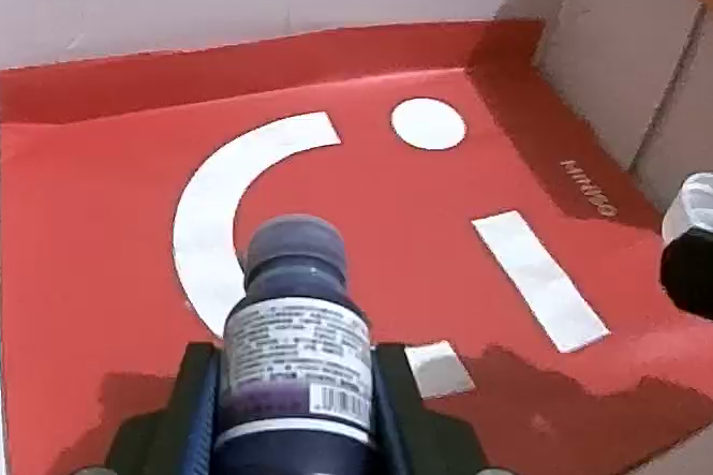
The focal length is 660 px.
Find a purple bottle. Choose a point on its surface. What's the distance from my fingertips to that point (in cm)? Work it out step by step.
Where the fingertips would meet: at (294, 365), depth ≈ 13.1 cm
Purple bottle: at (295, 456), depth ≈ 9.0 cm
Forward = object depth − fingertip depth = 9.0 − 13.1 = -4.1 cm
Right of the fingertips ≈ 0.0 cm
Down from the fingertips ≈ 0.3 cm
Straight-line distance = √(forward² + right² + down²) = √((-4.1)² + 0.0² + 0.3²) = 4.1 cm
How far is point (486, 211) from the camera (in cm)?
24.8
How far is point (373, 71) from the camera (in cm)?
29.7
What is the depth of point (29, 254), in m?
0.212
